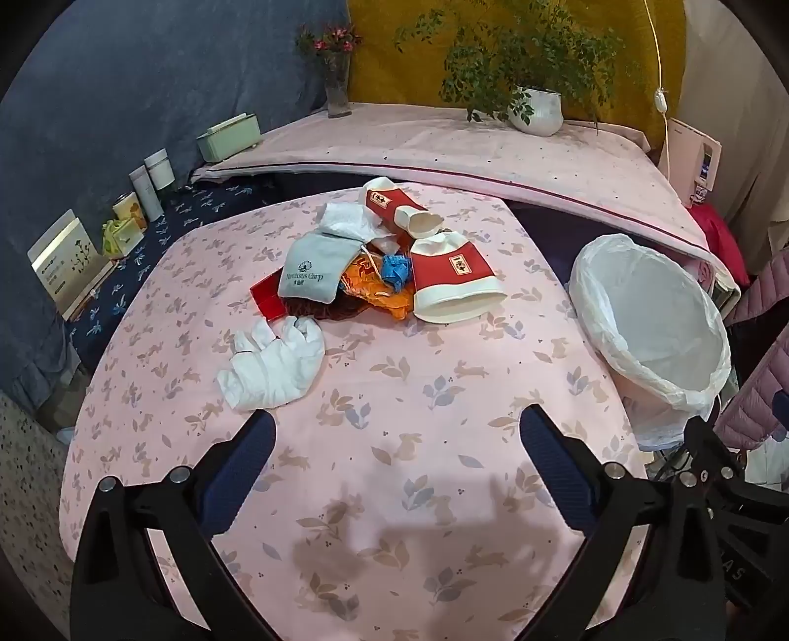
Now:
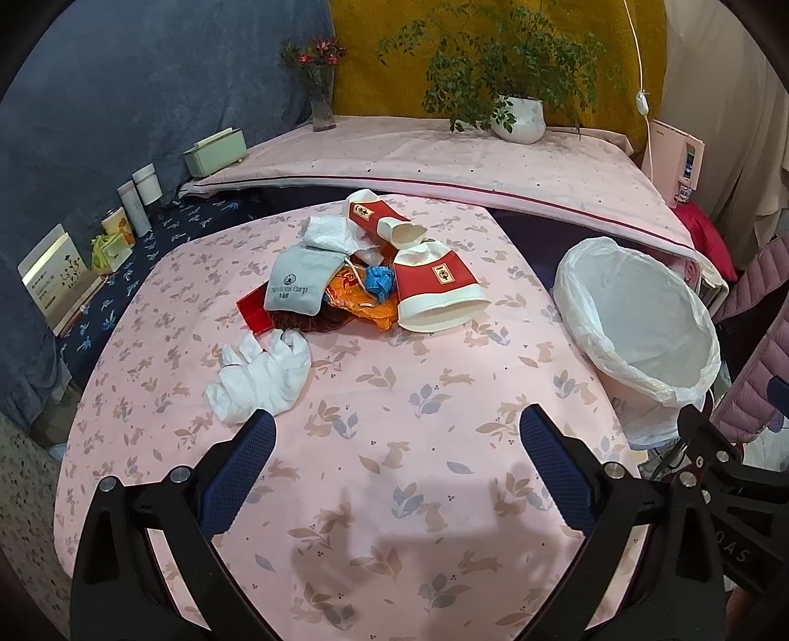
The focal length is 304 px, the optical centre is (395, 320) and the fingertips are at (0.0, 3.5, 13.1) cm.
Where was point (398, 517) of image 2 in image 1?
[407, 509]
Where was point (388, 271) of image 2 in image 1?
[405, 260]
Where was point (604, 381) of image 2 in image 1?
[617, 380]
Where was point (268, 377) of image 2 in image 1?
[281, 364]
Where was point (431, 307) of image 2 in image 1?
[447, 298]
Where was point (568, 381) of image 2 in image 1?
[581, 378]
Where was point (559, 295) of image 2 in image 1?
[575, 291]
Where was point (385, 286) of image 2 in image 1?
[401, 275]
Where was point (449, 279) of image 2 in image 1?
[466, 270]
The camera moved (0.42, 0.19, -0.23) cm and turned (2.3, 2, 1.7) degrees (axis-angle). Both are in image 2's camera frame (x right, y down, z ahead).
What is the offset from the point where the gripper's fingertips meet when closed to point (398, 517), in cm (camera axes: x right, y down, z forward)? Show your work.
Match in image 1: (407, 509)
Lens distortion: too large to triangulate
Depth by eye ≈ 17.9 cm
Right of the camera ≈ 0.2 cm
Down from the camera ≈ 13.7 cm
From the fingertips = (right, down, depth) - fingertips = (0.2, 13.7, 17.9) - (0.0, 3.5, 13.1) = (0.2, 10.2, 4.8) cm
Would closing now pinch that exact spot? no
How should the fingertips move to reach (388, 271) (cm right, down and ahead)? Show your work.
Match in image 1: (405, 260)
Lens distortion: small
Without the rotation = (405, 260) rotated by (-2.3, -2, -1.7) degrees = (393, 272)
Shift in x = 393 - 388 = 5 px, too small to triangulate
Depth by eye ≈ 28.3 cm
Right of the camera = (x - centre x) * depth / focal length = (388 - 395) * 28.3 / 304 = -0.7 cm
Down from the camera = (y - centre y) * depth / focal length = (271 - 320) * 28.3 / 304 = -4.6 cm
From the fingertips = (right, down, depth) - fingertips = (-0.7, -4.6, 28.3) - (0.0, 3.5, 13.1) = (-0.7, -8.1, 15.2) cm
Would closing now pinch that exact spot? no
